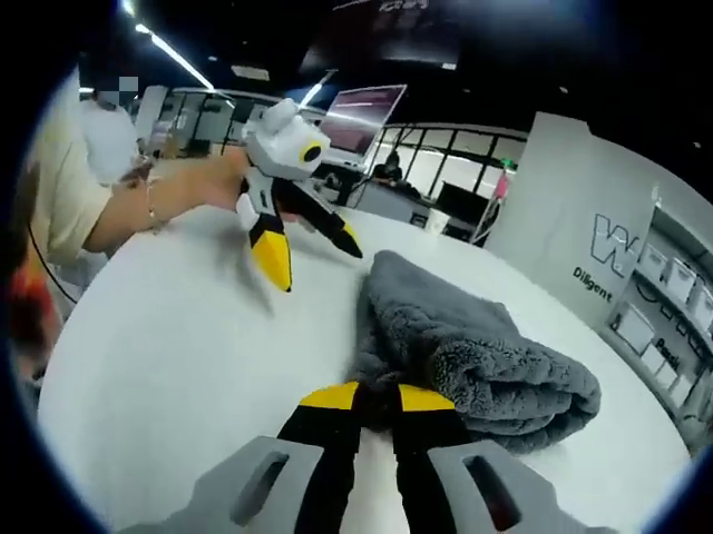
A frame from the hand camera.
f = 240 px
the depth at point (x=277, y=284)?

6.7 in

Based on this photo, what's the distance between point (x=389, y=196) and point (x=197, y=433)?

99.9 in

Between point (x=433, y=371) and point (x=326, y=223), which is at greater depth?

Point (x=326, y=223)

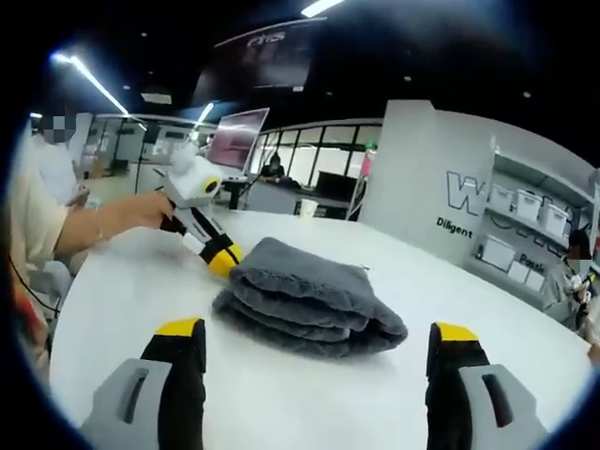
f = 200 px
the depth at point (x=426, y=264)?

25.7 in

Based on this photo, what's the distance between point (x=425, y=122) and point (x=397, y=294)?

112.0 in

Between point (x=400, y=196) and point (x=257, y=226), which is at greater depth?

Point (x=400, y=196)

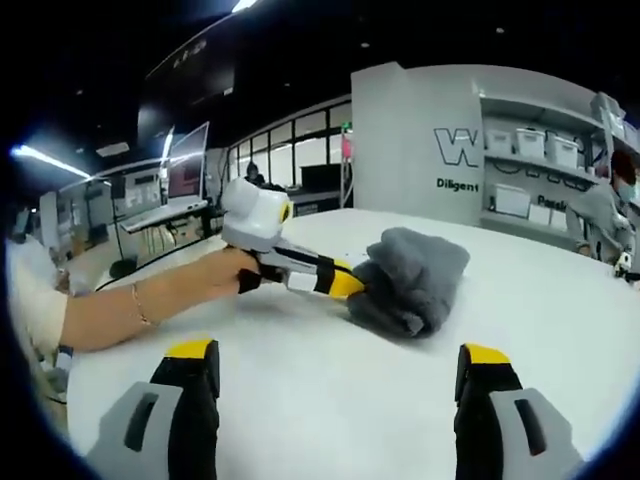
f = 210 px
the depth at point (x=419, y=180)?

92.1 in

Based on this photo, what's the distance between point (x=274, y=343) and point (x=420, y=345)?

6.4 in

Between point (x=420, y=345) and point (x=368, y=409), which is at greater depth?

Point (x=420, y=345)

